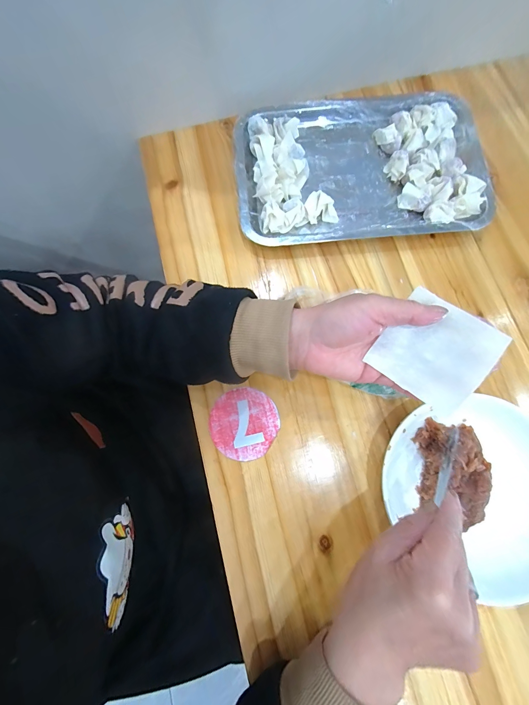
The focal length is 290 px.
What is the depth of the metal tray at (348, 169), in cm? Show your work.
Opposite edges: (236, 182), (487, 162)
True size ≈ 31.8 cm
Size in pixels = √((487 − 236)² + (182 − 162)²) = 252 px
Depth = focal length × true size / size in pixels = 290 × 31.8 / 252 = 36.6 cm
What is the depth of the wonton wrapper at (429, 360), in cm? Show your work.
Opposite edges: (386, 327), (472, 393)
True size ≈ 8.7 cm
Size in pixels = √((472 − 386)² + (393 − 327)²) = 108 px
Depth = focal length × true size / size in pixels = 290 × 8.7 / 108 = 23.4 cm
